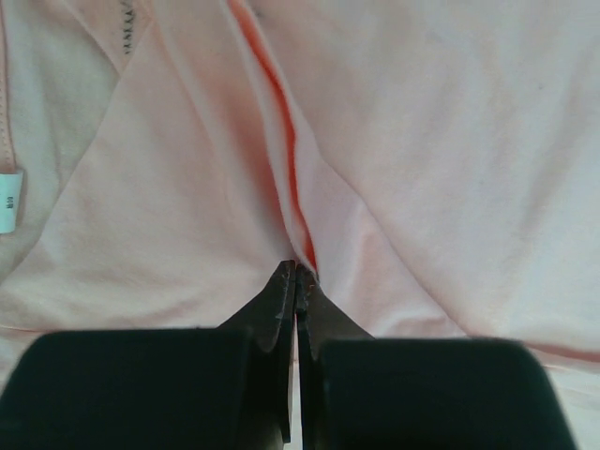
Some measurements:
What's the depth of the shirt seen at [422, 141] in this frame? Give it in millimetres. -> Approx. 154 millimeters.
From this vantage point, how far off is the spot at [230, 267]? Give it in millimetres. -> Approx. 161 millimeters.
The spot at [524, 31] — depth? Give it in millimetres. -> Approx. 144 millimeters.
Quick sanity check: the spot at [87, 73] more than 270 millimeters out from the camera? Return a boolean. -> False
